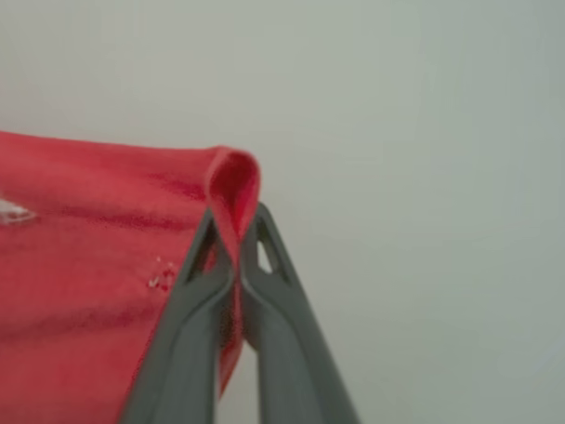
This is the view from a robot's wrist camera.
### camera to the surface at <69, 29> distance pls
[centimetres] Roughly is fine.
25 centimetres

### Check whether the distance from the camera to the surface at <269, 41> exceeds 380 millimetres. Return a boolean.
False

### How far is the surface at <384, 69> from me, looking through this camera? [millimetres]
258 millimetres

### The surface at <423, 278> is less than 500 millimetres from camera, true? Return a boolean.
True

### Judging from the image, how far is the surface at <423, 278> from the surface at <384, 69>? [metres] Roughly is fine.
0.13 metres

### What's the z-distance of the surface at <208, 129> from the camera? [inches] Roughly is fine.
10 inches

